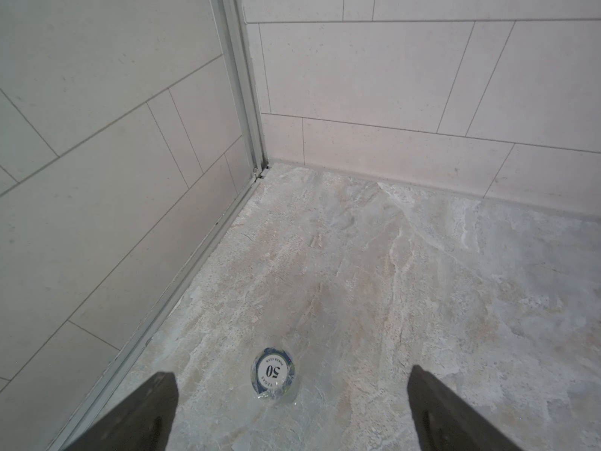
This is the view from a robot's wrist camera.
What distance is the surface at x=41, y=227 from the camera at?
22.0 cm.
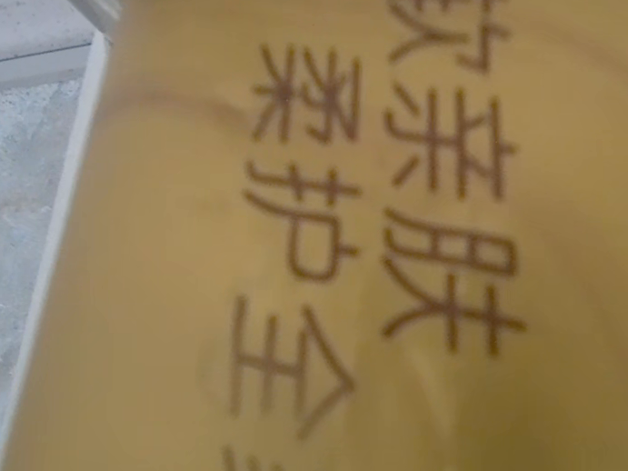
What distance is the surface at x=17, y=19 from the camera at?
30.1 cm.
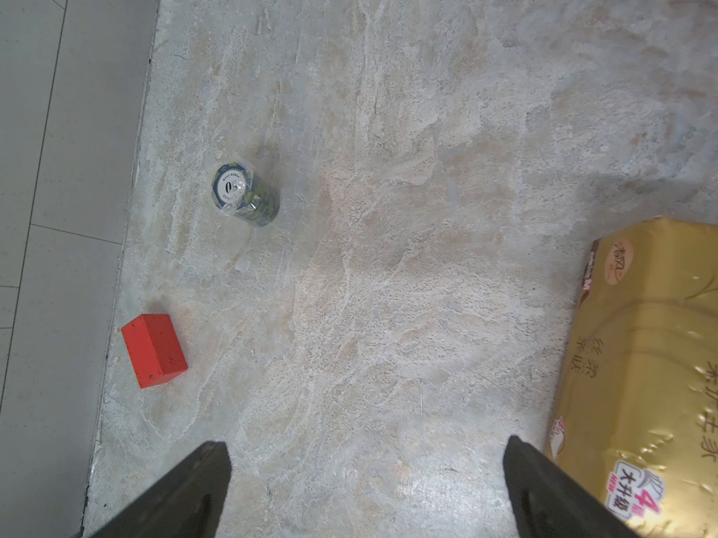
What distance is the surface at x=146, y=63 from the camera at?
37.3 cm.
